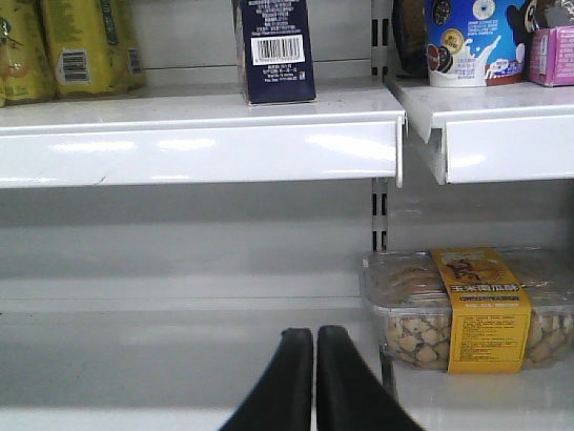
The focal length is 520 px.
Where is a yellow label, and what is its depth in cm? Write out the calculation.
Pixel: (480, 310)
Edges: (452, 313), (528, 302)
Size in pixels = √((528 - 452)² + (313 - 302)²) = 77 px
Physical size ≈ 7.2 cm
Depth = focal length × physical size / size in pixels = 520 × 7.2 / 77 = 48.6 cm
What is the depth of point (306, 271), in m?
0.681
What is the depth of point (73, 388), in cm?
56.8
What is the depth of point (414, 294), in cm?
53.4
